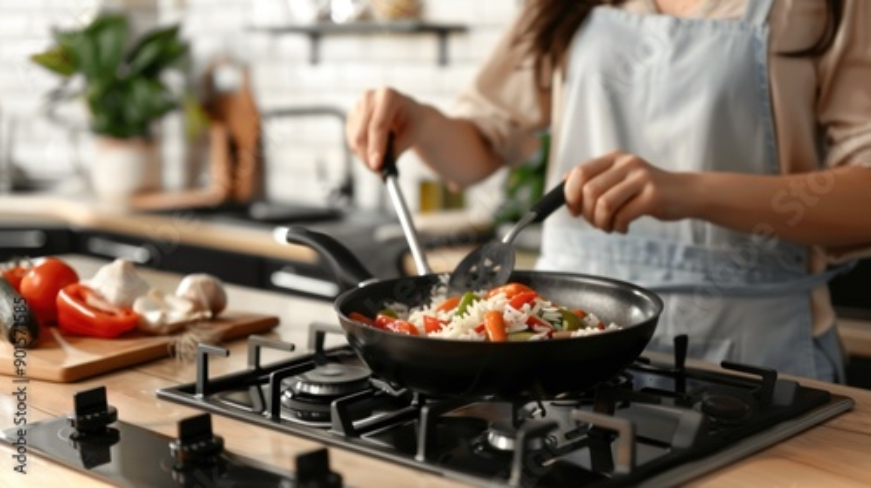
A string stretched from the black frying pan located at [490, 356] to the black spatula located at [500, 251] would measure 0.3 meters.
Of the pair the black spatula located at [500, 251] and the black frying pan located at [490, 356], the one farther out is the black spatula.
